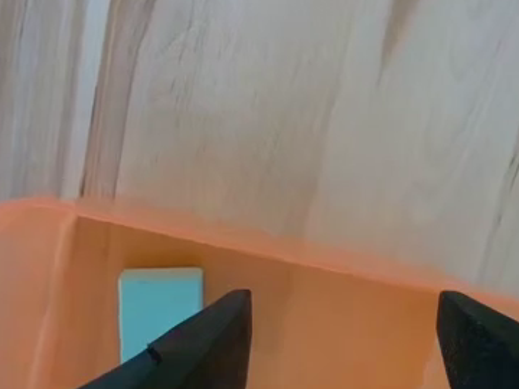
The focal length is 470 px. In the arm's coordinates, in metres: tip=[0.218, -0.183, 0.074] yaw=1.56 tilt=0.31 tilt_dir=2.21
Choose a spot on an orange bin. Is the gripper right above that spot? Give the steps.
Orange bin: pixel (5, 294)
Where the gripper would land: (280, 244)
Gap right in the picture ~ -0.106 m
Gap up in the picture ~ -0.014 m
Picture right, in the arm's axes = (cos(yaw), sin(yaw)) = (cos(1.56), sin(1.56)) = (0.011, 1.000)
Picture up, in the arm's axes = (-sin(yaw), cos(yaw)) = (-1.000, 0.011)
Move = gap right * picture right + gap up * picture up = -0.106 * (0.011, 1.000) + (-0.014) * (-1.000, 0.011) = (0.013, -0.106) m
Goal = tip + move = (0.218, -0.183) + (0.013, -0.106) = (0.231, -0.289) m
Length of the move = sqrt(0.013**2 + (-0.106)**2) = 0.107 m
Lined up (within 0.02 m)? 0.107 >= 0.02, so no
